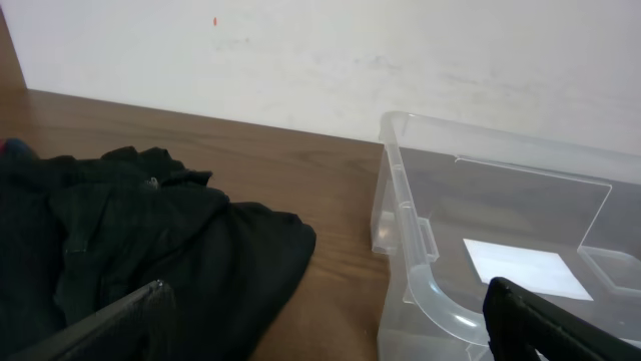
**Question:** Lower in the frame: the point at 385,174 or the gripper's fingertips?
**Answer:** the gripper's fingertips

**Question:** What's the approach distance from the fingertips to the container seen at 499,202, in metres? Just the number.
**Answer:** 0.28

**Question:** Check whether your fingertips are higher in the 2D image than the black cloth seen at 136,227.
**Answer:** no

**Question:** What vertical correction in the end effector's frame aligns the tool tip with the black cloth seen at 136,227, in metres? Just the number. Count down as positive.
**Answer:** 0.07

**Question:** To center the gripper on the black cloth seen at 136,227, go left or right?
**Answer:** left

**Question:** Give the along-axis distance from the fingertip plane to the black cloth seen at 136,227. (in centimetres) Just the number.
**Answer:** 14

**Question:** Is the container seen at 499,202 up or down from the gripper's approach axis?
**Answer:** down

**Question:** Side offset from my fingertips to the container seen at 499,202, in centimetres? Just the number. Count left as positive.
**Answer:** -22

